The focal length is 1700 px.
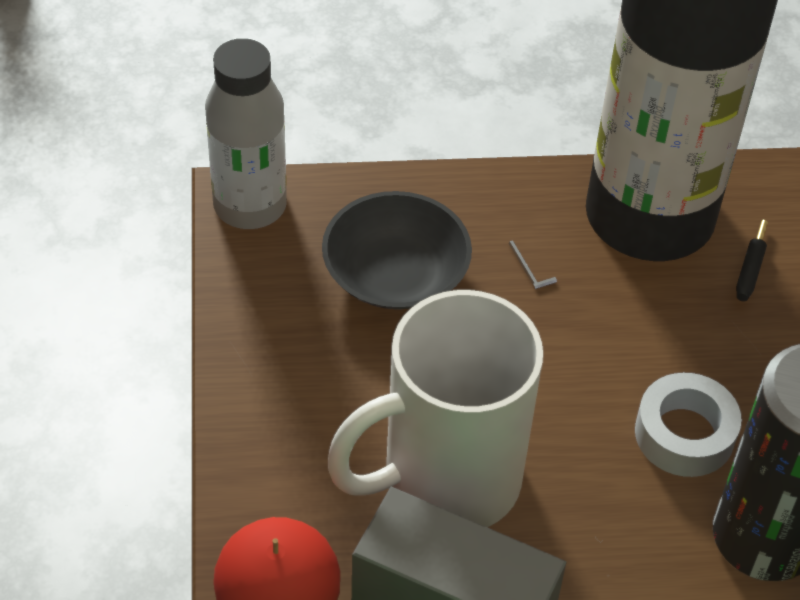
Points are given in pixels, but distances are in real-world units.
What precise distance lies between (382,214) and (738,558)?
0.279 m

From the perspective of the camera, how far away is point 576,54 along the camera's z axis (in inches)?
84.85

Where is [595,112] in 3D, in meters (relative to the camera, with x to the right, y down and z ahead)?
(0.240, -0.230, 2.094)

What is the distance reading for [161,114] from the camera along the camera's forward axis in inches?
81.41

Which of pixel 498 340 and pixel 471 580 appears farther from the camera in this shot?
pixel 498 340

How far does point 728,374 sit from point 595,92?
1235 mm

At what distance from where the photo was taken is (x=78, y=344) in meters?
1.854

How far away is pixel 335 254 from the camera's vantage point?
3.089ft

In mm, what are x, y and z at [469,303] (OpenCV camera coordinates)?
(33, 2, 812)

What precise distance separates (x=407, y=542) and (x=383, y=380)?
0.487ft

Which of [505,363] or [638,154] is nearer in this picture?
[505,363]

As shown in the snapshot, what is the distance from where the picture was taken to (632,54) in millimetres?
862

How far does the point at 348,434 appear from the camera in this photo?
786 millimetres

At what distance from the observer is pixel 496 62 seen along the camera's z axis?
2.142 meters

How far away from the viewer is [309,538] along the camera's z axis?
0.790 m

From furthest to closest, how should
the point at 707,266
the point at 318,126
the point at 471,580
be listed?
the point at 318,126, the point at 707,266, the point at 471,580

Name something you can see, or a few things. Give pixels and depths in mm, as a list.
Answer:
- hex key (528, 270): 954 mm
- bowl (396, 249): 958 mm

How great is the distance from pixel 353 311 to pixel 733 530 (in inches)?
9.52
